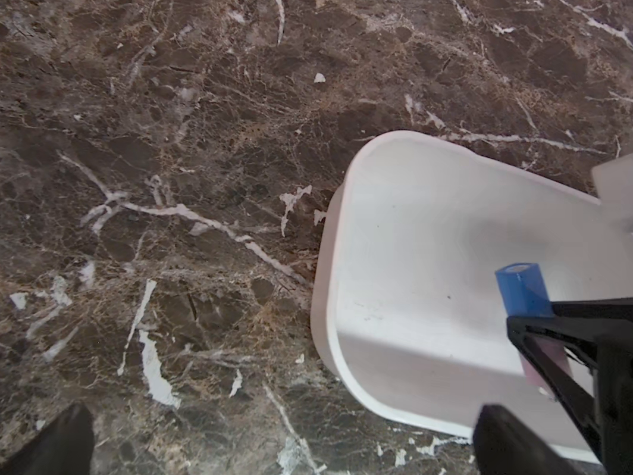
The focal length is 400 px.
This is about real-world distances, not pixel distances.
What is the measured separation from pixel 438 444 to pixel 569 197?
194mm

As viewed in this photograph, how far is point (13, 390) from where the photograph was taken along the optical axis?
0.224 m

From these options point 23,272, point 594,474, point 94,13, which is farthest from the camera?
point 594,474

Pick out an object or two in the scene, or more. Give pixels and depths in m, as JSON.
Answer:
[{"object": "shallow white plastic storage box", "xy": [406, 225], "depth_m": 0.327}, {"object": "brown white-veined marble tabletop", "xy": [97, 151], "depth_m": 0.260}]

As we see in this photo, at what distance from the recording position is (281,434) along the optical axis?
272 mm

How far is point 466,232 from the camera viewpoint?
0.345 metres

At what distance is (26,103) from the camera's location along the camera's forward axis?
0.248 meters

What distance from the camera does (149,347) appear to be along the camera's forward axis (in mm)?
252

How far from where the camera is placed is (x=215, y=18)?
0.306 meters

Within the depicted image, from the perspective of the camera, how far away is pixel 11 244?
234mm

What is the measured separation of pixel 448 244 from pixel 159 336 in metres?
0.230

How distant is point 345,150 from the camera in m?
0.325

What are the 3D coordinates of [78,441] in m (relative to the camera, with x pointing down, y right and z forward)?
(0.042, -0.052, 0.088)

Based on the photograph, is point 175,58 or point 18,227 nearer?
point 18,227

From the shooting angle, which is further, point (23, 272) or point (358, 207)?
point (358, 207)

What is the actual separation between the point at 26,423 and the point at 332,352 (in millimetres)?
178

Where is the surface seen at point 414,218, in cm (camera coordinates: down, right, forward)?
(-1.6, 7.8, 33.1)

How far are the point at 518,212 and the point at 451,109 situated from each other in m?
0.104
